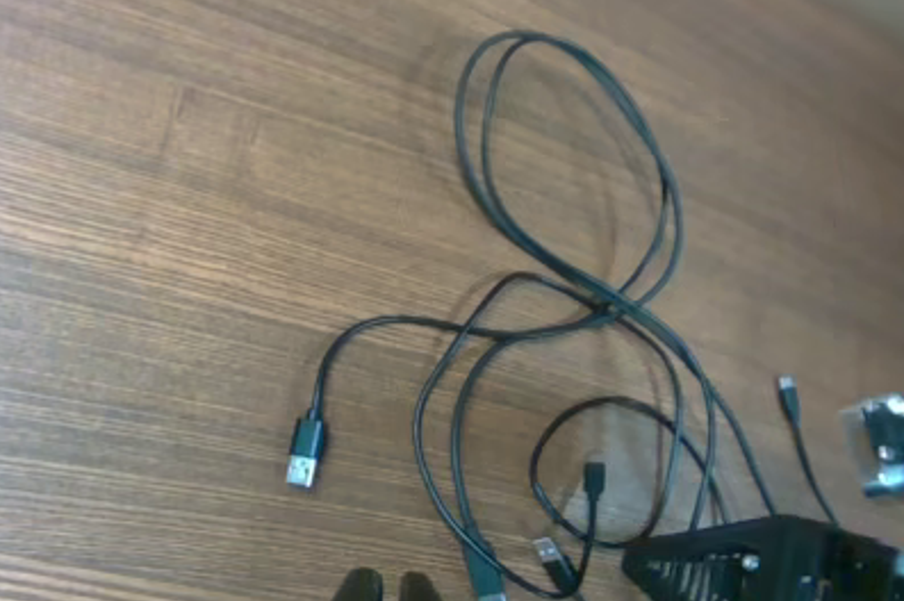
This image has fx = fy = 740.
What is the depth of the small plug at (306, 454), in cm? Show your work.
Real size: about 3.3 cm
Edge pixels: (301, 486), (313, 412)
Size in pixels = sqrt((313 - 301)^2 + (486 - 412)^2) = 75 px
Depth = focal length * real size / size in pixels = 740 * 3.3 / 75 = 32.6 cm
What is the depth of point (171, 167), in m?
0.339
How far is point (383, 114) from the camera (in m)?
0.396
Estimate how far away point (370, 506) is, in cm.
34.2
